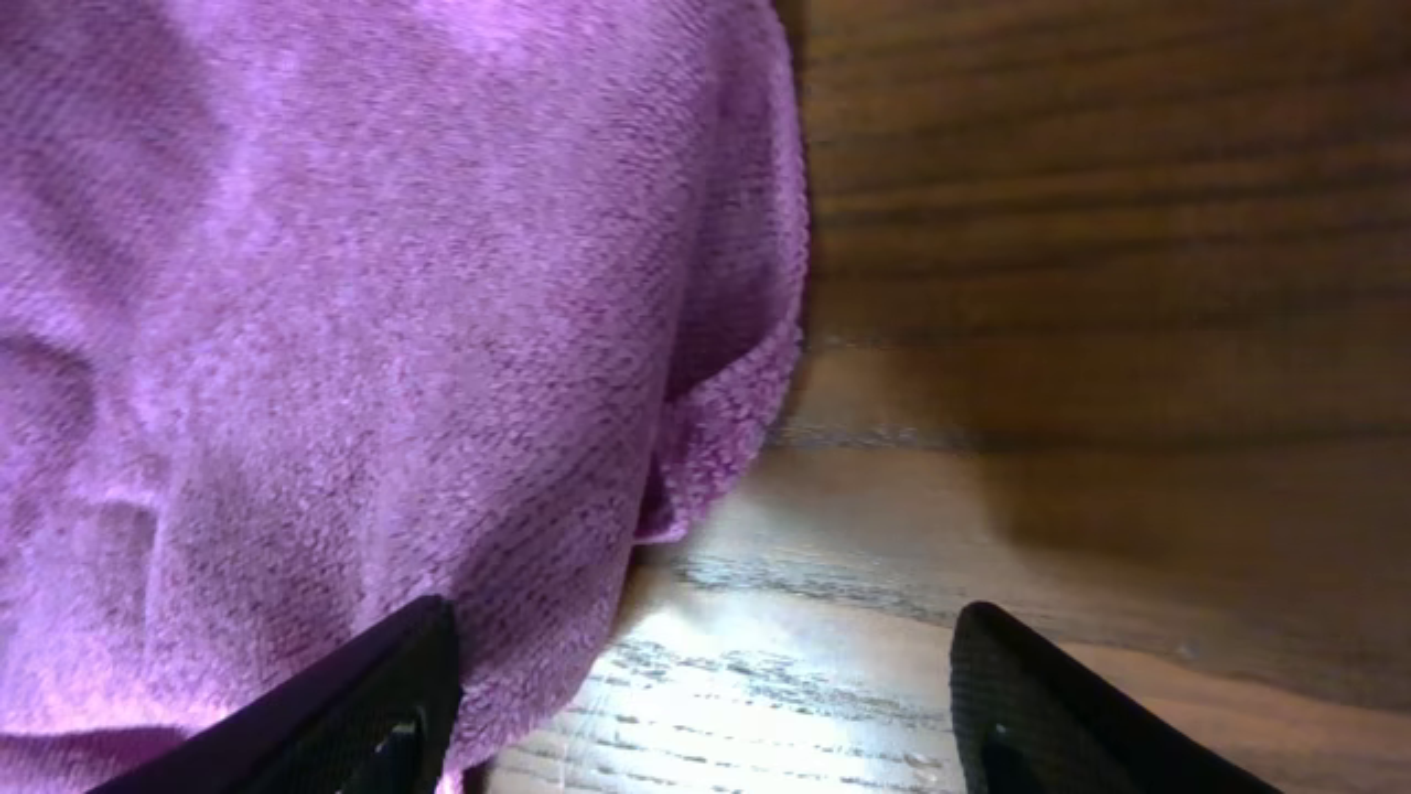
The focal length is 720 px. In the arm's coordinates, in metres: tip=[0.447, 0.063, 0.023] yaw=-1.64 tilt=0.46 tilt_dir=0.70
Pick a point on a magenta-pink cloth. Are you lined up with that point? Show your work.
Magenta-pink cloth: at (404, 223)
Where the gripper would land: (759, 574)
Offset right in the image ≈ -0.065 m
Offset up in the image ≈ 0.062 m
Image right, in the arm's axes = (cos(yaw), sin(yaw)) = (cos(-1.64), sin(-1.64)) = (-0.069, -0.998)
Image up, in the arm's axes = (-sin(yaw), cos(yaw)) = (0.998, -0.069)
Move = offset right × image right + offset up × image up = -0.065 × (-0.069, -0.998) + 0.062 × (0.998, -0.069) = (0.066, 0.061) m
Target = tip + move = (0.447, 0.063) + (0.066, 0.061) = (0.513, 0.124) m
Length of the move = √(0.066² + 0.061²) = 0.090 m
Lined up (within 0.02 m)? 0.090 ≥ 0.02, so no
